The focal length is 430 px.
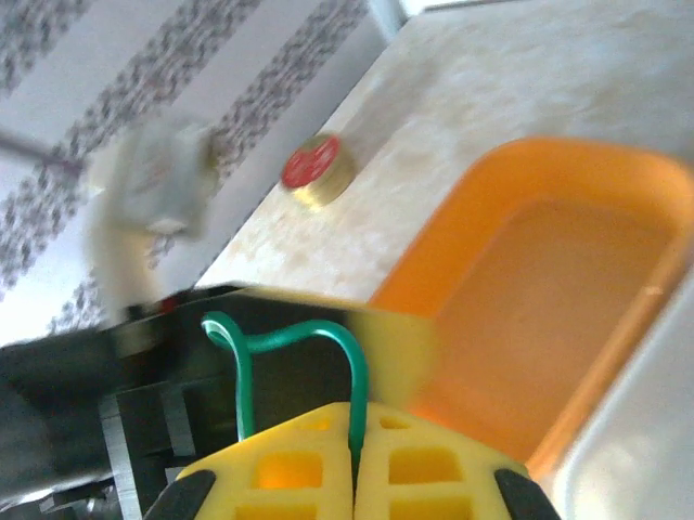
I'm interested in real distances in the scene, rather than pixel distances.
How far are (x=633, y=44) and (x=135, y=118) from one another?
583mm

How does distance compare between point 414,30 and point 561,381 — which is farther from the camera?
point 414,30

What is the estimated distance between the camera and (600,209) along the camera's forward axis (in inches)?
13.06

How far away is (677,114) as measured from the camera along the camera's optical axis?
342 millimetres

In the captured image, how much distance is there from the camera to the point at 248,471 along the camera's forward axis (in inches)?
2.54

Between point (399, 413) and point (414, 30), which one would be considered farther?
point (414, 30)

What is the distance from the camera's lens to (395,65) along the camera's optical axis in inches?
25.03

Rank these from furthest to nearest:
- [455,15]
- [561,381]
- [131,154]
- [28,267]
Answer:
[455,15] → [28,267] → [561,381] → [131,154]

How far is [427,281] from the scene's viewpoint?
359mm

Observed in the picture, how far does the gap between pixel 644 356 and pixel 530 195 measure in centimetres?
19.0

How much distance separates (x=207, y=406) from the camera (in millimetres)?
117

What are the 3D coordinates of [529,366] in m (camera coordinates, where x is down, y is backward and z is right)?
(0.073, -0.302, 0.130)

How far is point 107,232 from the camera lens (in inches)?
5.42

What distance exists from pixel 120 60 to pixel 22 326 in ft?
1.243

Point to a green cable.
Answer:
(356, 374)

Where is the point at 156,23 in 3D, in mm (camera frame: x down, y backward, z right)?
(-312, -545, -246)

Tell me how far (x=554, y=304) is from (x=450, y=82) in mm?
343

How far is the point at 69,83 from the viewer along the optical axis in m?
0.514
